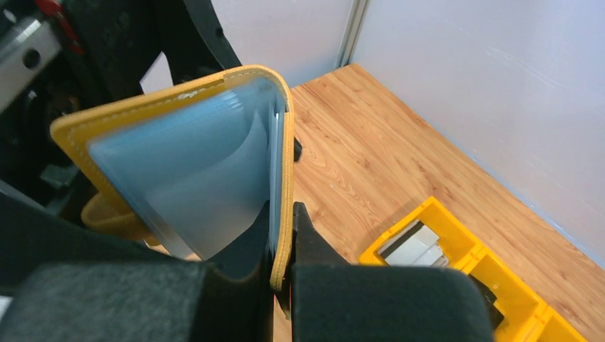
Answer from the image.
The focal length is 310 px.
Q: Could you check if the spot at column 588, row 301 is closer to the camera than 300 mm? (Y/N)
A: N.
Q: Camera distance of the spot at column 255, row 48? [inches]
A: 26.4
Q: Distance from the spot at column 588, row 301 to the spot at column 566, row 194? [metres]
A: 0.204
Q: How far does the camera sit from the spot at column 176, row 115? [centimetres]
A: 10.5
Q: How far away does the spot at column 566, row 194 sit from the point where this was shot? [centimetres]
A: 62.4
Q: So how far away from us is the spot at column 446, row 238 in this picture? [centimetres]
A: 57.5
